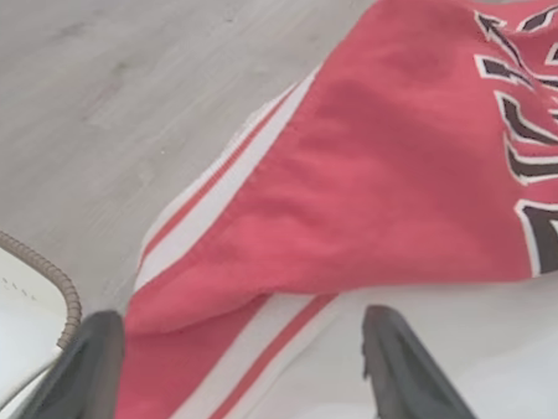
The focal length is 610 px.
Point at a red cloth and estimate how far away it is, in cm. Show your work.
Position in the image: (506, 134)
Opposite edges: (366, 12), (485, 280)
Span in pixels = √((485 − 366)² + (280 − 12)²) = 293 px
Physical span ≈ 8.4 cm
Depth = focal length × physical span ÷ span in pixels = 610 × 8.4 ÷ 293 = 17.5 cm
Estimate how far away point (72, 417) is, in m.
0.080
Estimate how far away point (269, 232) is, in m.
0.164
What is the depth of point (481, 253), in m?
0.163
